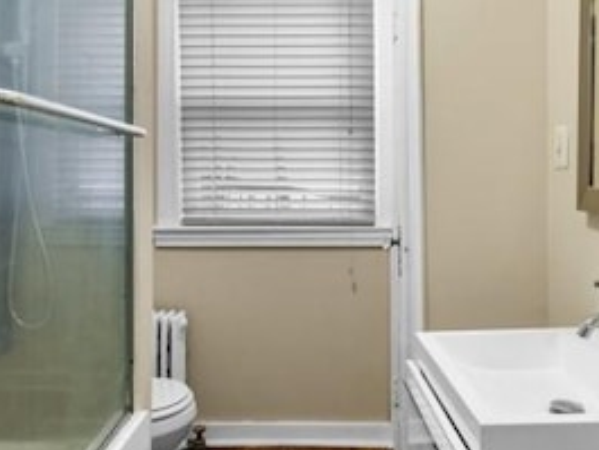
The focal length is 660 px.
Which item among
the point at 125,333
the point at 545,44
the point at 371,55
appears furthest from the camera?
the point at 371,55

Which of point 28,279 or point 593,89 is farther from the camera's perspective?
point 593,89

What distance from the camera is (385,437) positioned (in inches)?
114

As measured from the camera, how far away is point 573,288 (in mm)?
1855

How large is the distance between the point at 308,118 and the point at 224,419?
1.35m

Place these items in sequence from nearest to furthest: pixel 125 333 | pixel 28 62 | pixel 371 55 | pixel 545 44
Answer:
1. pixel 28 62
2. pixel 125 333
3. pixel 545 44
4. pixel 371 55

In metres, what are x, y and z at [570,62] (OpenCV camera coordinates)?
(0.77, -0.46, 1.84)

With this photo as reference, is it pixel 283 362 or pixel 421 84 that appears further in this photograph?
pixel 283 362

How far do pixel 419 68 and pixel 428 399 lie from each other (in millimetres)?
1067

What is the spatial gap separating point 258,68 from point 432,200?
3.86 feet

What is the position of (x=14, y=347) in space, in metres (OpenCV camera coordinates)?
(-0.49, 0.21, 1.17)

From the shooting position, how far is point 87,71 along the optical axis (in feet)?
4.61

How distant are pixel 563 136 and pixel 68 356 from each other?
1.43 m

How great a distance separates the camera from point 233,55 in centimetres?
287

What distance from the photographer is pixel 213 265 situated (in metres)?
2.92

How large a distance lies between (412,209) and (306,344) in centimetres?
98

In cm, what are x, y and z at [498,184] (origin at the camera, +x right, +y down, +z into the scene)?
(62, -13, 204)

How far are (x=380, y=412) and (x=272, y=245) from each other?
0.86 meters

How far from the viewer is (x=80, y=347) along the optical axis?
55.1 inches

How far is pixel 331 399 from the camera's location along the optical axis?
2.92 metres

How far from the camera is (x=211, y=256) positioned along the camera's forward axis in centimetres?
292

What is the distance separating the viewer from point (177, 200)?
2926 mm

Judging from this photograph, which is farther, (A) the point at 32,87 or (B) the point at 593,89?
(B) the point at 593,89
